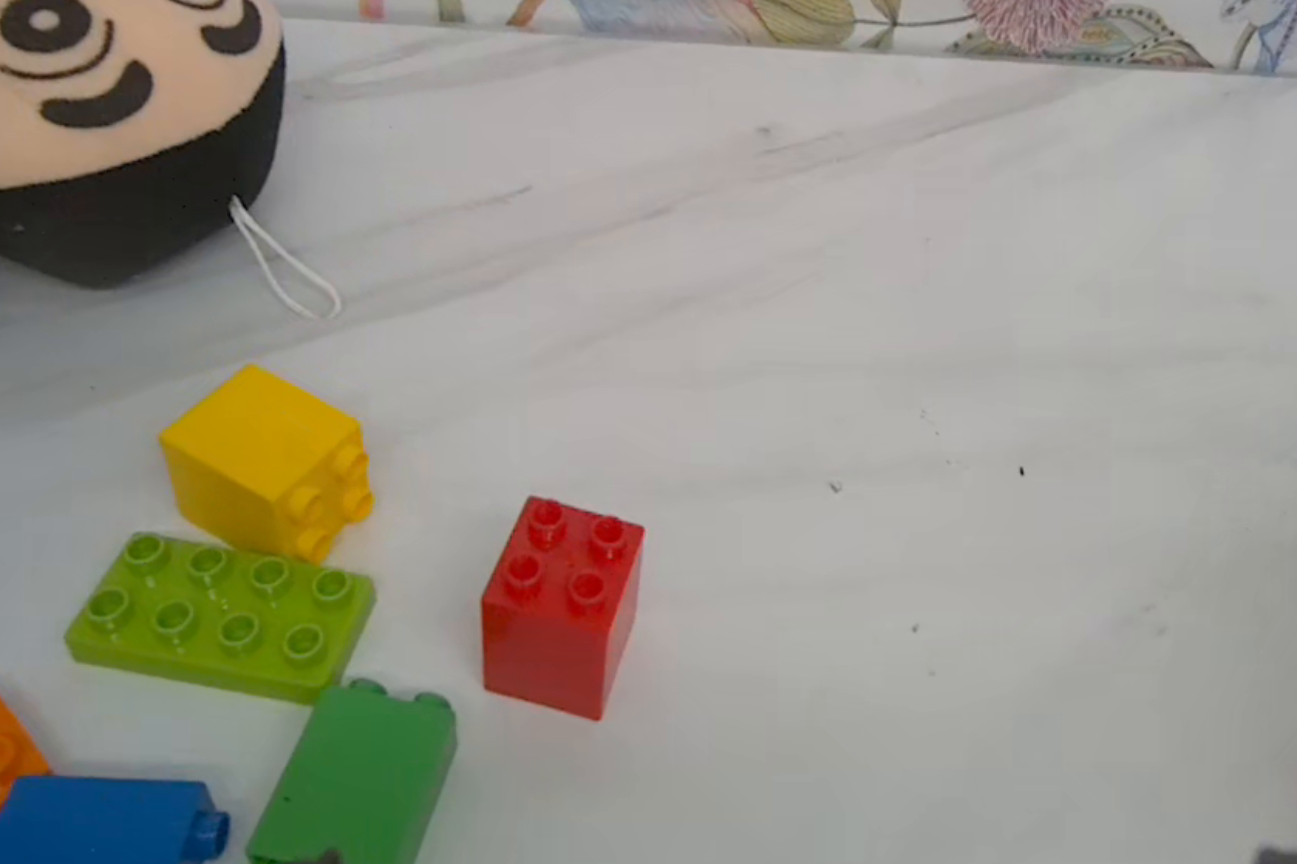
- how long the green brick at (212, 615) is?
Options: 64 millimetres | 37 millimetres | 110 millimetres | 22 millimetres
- 64 millimetres
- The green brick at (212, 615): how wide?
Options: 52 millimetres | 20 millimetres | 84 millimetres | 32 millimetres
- 32 millimetres
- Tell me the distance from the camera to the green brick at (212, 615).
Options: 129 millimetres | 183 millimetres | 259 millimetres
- 259 millimetres
